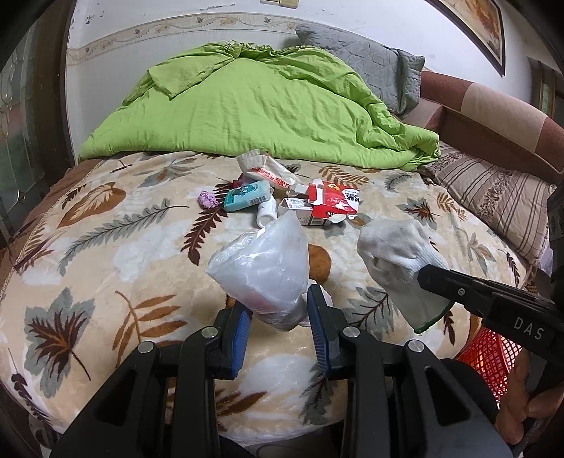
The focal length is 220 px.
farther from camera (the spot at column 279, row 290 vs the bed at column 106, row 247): The bed at column 106, row 247.
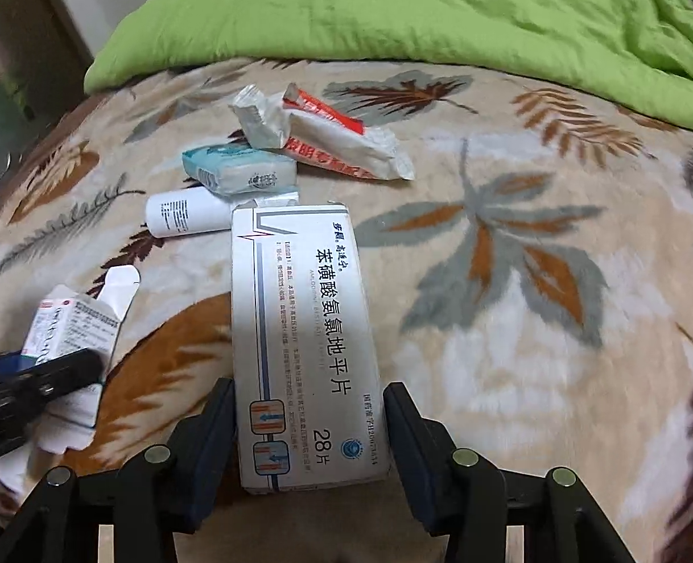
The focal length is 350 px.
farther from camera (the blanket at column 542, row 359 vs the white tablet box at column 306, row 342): The blanket.
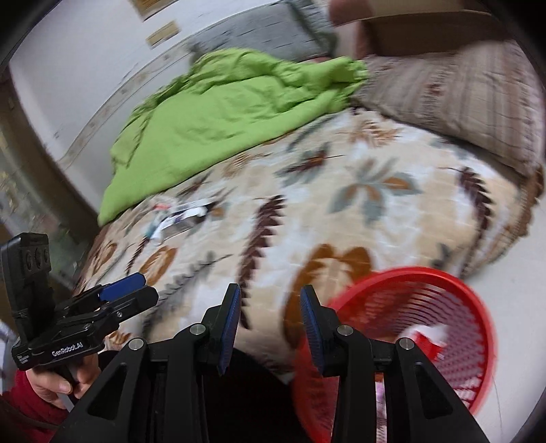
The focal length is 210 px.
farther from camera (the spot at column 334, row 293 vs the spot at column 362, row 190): The spot at column 362, row 190.
